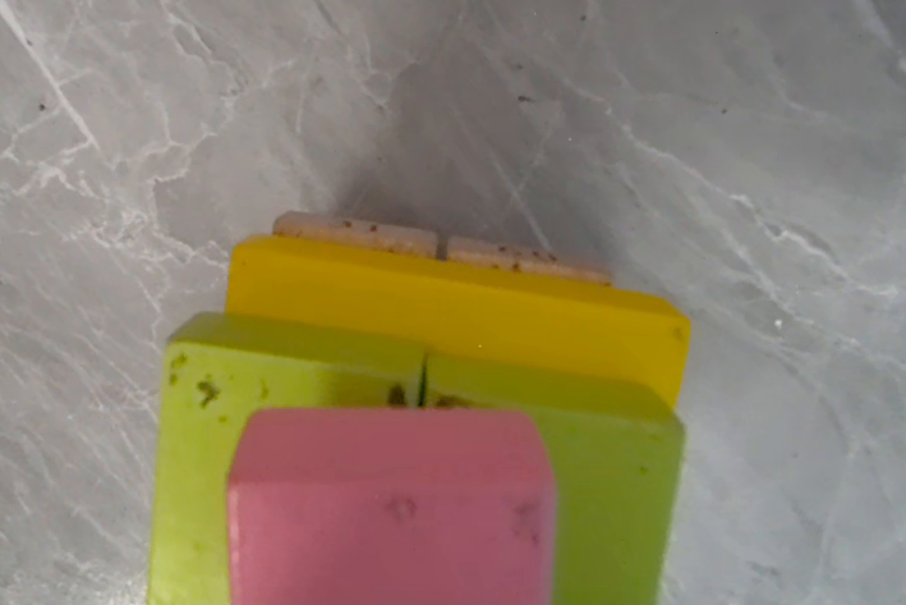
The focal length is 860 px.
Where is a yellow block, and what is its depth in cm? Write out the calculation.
Position in the image: (463, 308)
Endpoints: (230, 259), (685, 356)
Span in the image = √((685 − 230)² + (356 − 259)²) = 465 px
Real span ≈ 6.0 cm
Depth = focal length × real span ÷ span in the image = 860 × 6.0 ÷ 465 = 11.1 cm
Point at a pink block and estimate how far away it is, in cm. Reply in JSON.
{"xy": [386, 505], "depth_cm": 7.4}
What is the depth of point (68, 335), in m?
0.18
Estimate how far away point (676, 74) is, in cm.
16.3
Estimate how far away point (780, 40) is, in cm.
16.0
